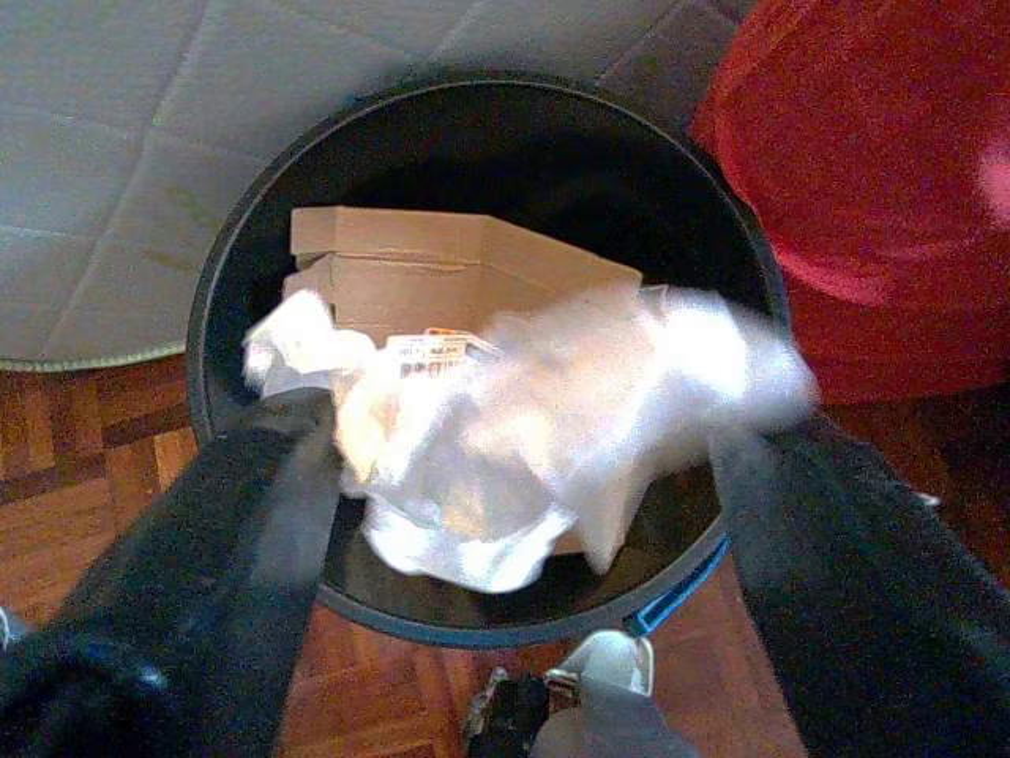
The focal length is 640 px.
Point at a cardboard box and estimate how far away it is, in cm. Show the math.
Position in the image: (398, 272)
Endpoints: (460, 328), (466, 215)
Apparent size = sqrt((466 - 460)^2 + (328 - 215)^2) = 113 px
Actual size ≈ 7.4 cm
Depth = focal length * actual size / apparent size = 640 * 7.4 / 113 = 41.9 cm
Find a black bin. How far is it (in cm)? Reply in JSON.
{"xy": [538, 153], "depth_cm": 38.8}
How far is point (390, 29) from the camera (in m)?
0.321
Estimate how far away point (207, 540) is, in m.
0.061
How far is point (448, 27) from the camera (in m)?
0.331
